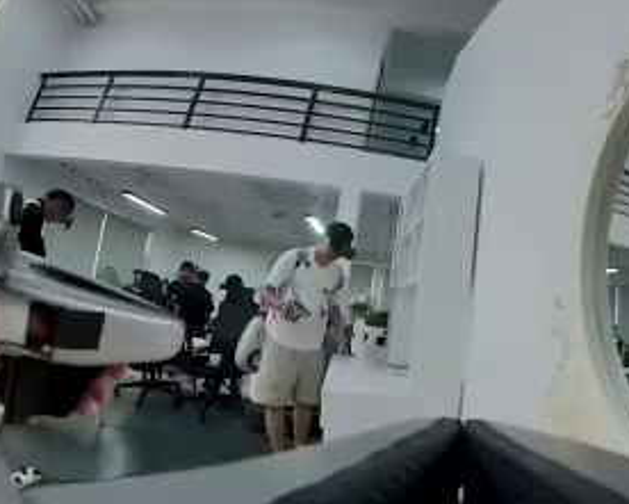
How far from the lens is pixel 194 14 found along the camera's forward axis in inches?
170.44

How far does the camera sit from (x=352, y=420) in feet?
4.59

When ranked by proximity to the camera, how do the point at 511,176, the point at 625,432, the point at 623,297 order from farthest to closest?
1. the point at 511,176
2. the point at 623,297
3. the point at 625,432

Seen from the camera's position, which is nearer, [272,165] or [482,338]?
[482,338]

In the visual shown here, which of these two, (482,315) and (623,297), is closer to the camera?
(623,297)

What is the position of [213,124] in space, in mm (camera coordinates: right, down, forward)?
(-1172, -1375, 3933)

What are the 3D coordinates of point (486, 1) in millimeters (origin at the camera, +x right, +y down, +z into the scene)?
(1823, -3166, 3314)

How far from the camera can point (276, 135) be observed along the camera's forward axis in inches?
150.76

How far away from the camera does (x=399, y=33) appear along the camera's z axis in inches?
158.76

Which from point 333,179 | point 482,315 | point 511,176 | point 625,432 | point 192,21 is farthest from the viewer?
point 192,21

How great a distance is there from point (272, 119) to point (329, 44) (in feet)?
4.23

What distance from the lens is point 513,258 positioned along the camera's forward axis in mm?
954

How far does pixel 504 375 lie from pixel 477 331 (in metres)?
0.36

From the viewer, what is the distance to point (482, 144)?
151.8cm

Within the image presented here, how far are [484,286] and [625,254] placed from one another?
2.765ft

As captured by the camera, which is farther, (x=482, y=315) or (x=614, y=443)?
(x=482, y=315)

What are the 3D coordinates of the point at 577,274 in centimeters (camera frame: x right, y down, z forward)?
(43.8, 4.1, 46.4)

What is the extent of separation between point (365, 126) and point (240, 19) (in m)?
2.28

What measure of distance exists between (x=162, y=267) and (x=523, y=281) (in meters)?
6.23

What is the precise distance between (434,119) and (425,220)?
9.435 feet

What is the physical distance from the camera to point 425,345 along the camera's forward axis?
54.96 inches

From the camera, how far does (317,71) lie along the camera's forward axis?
4.11 m

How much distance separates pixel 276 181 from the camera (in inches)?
149.21
